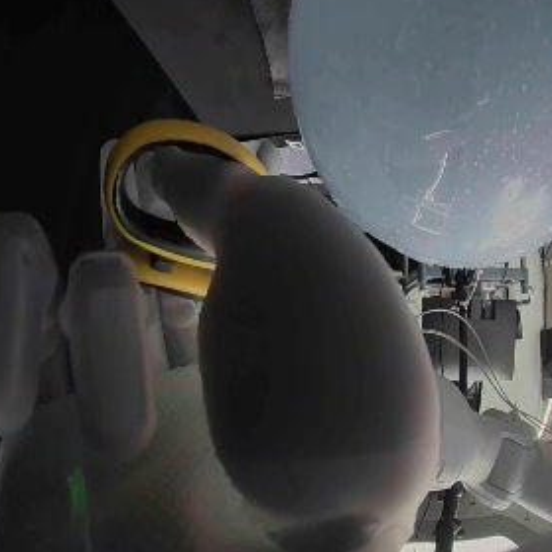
the spot at (196, 64) z distance from camera:
234 millimetres.
farther of the spot at (22, 115) and the spot at (361, 2):
The spot at (22, 115).
the spot at (359, 166) range from camera:
110 millimetres.
the spot at (93, 215) camera range:
482 millimetres.
more distant: the spot at (180, 14) or the spot at (401, 103):
The spot at (180, 14).
